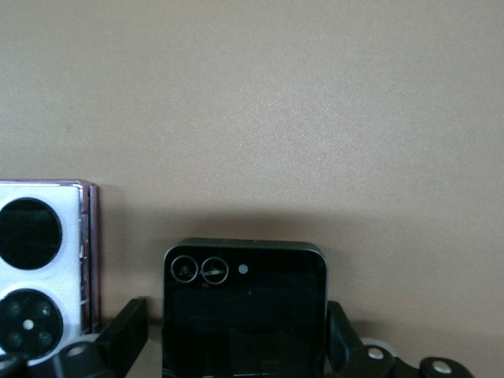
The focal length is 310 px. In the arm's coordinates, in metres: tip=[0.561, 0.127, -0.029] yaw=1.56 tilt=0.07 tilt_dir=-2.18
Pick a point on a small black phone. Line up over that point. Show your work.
Small black phone: pixel (244, 308)
Where the gripper would land: (235, 307)
Offset right in the image: about 0.008 m
Offset up in the image: about 0.014 m
Image right, in the arm's axes = (cos(yaw), sin(yaw)) = (cos(1.56), sin(1.56)) = (0.011, 1.000)
Image up, in the arm's axes = (-sin(yaw), cos(yaw)) = (-1.000, 0.011)
Move = offset right * image right + offset up * image up = 0.008 * (0.011, 1.000) + 0.014 * (-1.000, 0.011) = (-0.014, 0.008) m
Target = tip + move = (0.561, 0.127) + (-0.014, 0.008) = (0.547, 0.135) m
Length of the move = sqrt((-0.014)^2 + 0.008^2) = 0.016 m
Lined up already (within 0.02 m)? 0.016 < 0.02, so yes
